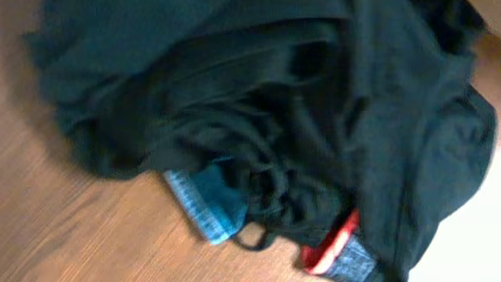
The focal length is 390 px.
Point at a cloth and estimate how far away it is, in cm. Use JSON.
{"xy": [280, 64], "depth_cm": 21.1}
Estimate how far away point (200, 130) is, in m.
0.264
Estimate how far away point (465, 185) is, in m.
0.340
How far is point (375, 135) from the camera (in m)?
0.280
